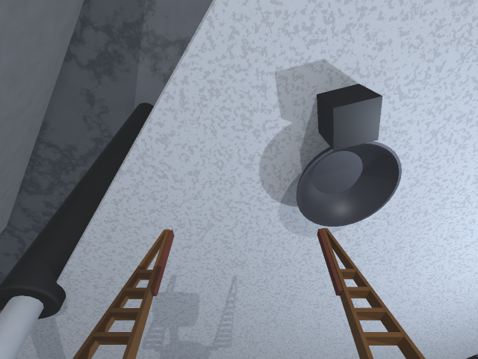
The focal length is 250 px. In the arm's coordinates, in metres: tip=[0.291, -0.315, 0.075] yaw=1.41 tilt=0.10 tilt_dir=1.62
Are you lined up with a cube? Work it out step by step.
Cube: pixel (349, 116)
Spot straight below the gripper: (230, 128)
Offset right in the picture: about 0.105 m
Offset up in the picture: about 0.024 m
Picture right, in the arm's axes = (cos(yaw), sin(yaw)) = (cos(1.41), sin(1.41)) = (0.160, 0.987)
Picture up, in the arm's axes = (-sin(yaw), cos(yaw)) = (-0.987, 0.160)
Move = offset right * picture right + offset up * picture up = 0.105 * (0.160, 0.987) + 0.024 * (-0.987, 0.160) = (-0.007, 0.107) m
Target = tip + move = (0.291, -0.315) + (-0.007, 0.107) = (0.284, -0.208) m
Length of the move = sqrt((-0.007)^2 + 0.107^2) = 0.107 m
Lined up (within 0.02 m)? 0.107 >= 0.02, so no
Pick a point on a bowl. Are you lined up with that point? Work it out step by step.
Bowl: pixel (348, 184)
Spot straight below the gripper: (230, 128)
Offset right in the picture: about 0.147 m
Offset up in the picture: about -0.083 m
Picture right, in the arm's axes = (cos(yaw), sin(yaw)) = (cos(1.41), sin(1.41)) = (0.160, 0.987)
Picture up, in the arm's axes = (-sin(yaw), cos(yaw)) = (-0.987, 0.160)
Move = offset right * picture right + offset up * picture up = 0.147 * (0.160, 0.987) + (-0.083) * (-0.987, 0.160) = (0.105, 0.132) m
Target = tip + move = (0.291, -0.315) + (0.105, 0.132) = (0.396, -0.183) m
Length of the move = sqrt(0.105^2 + 0.132^2) = 0.169 m
Lined up (within 0.02 m)? 0.169 >= 0.02, so no
